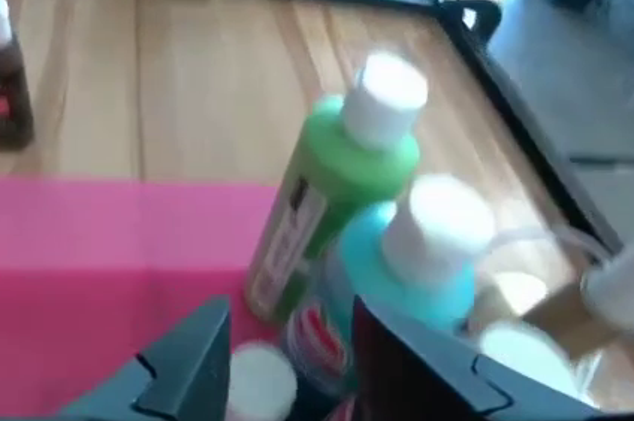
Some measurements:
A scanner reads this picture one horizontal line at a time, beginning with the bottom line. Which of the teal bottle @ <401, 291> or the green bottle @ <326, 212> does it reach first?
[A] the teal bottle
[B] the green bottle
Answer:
A
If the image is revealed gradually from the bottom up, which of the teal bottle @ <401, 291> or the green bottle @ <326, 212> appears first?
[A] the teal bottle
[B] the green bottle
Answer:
A
